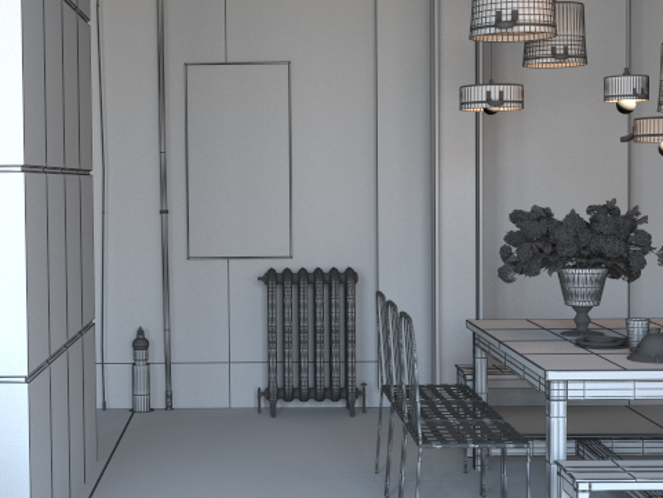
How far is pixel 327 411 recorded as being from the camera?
8248mm

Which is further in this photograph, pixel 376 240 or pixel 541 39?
pixel 376 240

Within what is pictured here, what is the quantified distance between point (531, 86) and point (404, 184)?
1052 mm

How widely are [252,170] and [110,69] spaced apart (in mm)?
1184

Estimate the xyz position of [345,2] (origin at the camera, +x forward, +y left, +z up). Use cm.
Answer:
(827, -9, 167)

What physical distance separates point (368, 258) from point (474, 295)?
890mm

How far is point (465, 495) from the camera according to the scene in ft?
19.9

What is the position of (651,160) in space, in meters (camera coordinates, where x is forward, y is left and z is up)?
(8.47, -2.14, 0.60)

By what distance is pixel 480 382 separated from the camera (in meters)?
6.58

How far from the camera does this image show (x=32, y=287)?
4778mm

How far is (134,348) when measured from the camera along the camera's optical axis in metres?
8.20

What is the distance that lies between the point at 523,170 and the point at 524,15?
255 cm

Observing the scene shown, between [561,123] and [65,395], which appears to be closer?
[65,395]

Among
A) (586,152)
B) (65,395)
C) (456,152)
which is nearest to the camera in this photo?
(65,395)

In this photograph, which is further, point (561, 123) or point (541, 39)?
point (561, 123)

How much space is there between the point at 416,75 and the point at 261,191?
4.24 feet

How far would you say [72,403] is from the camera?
582cm

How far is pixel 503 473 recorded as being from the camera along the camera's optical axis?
554cm

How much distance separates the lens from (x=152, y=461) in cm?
675

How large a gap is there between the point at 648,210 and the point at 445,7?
2.04 m

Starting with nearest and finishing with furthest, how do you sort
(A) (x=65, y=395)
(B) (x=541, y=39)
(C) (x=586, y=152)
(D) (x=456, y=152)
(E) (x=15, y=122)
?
(E) (x=15, y=122) → (A) (x=65, y=395) → (B) (x=541, y=39) → (D) (x=456, y=152) → (C) (x=586, y=152)

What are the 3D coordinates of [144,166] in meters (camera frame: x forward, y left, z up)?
(8.24, 1.28, 0.56)

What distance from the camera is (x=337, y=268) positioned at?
27.4 feet
